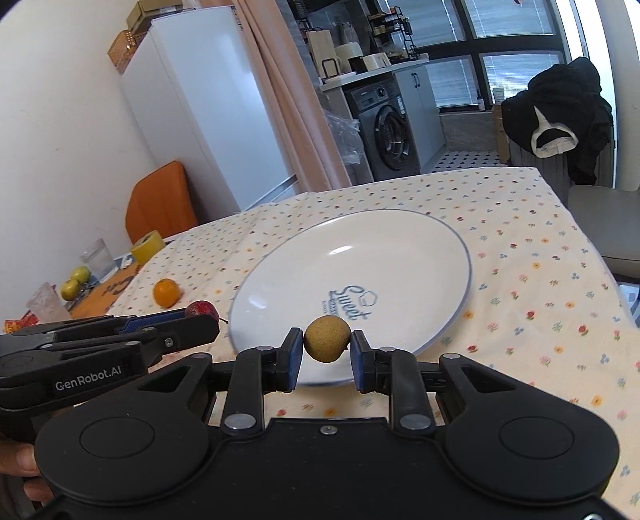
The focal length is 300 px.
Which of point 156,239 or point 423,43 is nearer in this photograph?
point 156,239

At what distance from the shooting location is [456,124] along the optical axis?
7.426 ft

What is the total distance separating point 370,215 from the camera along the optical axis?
1.006ft

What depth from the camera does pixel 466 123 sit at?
2195mm

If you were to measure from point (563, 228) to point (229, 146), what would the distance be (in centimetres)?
105.0

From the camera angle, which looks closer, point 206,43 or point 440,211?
point 440,211

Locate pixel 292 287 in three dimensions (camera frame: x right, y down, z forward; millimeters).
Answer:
(-37, 23, 297)

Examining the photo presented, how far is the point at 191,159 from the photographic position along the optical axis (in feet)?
3.388

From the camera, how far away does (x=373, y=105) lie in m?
1.568

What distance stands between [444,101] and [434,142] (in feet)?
1.576

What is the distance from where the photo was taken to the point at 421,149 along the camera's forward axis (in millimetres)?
2076

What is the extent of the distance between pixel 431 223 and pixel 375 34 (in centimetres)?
273.1

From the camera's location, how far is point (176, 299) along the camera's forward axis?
381mm

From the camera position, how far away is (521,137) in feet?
2.626

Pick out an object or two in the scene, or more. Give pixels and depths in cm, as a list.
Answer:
- tan round fruit [327, 338]: 13.4 cm

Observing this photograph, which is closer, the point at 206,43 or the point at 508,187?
the point at 508,187

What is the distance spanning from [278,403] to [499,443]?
18.5 centimetres

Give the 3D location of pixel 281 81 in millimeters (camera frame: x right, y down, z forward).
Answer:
(-193, -749, 1052)
